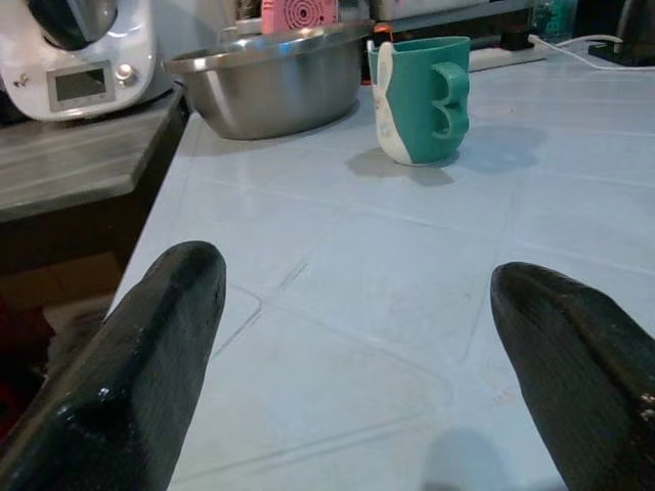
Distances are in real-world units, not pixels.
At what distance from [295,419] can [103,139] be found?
2.111 feet

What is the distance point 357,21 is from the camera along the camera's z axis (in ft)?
1.947

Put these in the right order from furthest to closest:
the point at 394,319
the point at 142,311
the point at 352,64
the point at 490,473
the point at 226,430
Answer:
1. the point at 352,64
2. the point at 394,319
3. the point at 226,430
4. the point at 490,473
5. the point at 142,311

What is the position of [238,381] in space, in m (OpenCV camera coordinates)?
(-0.042, 0.062, 0.188)

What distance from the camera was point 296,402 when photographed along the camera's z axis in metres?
0.174

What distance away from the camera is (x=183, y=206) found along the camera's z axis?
37.5cm

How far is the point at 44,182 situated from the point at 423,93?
45.9cm

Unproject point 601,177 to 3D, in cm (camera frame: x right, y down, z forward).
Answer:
(19.7, -4.8, 30.2)

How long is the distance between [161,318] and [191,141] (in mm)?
550

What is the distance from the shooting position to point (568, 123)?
0.405m

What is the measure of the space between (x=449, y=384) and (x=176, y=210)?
0.287 meters

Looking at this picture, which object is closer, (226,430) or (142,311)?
(142,311)

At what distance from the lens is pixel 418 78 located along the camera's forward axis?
0.317 m

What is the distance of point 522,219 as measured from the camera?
0.270 metres

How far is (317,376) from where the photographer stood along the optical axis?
0.185 m

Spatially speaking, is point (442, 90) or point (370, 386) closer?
point (370, 386)

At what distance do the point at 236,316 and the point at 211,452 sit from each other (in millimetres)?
80

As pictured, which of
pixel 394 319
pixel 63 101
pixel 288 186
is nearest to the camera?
pixel 394 319

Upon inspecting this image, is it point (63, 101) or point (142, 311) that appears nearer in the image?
point (142, 311)

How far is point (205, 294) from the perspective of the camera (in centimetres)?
8.9

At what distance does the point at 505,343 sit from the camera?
0.097 meters

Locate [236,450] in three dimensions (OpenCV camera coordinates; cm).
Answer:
(-3.6, 8.0, 15.9)

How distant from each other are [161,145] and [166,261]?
605mm
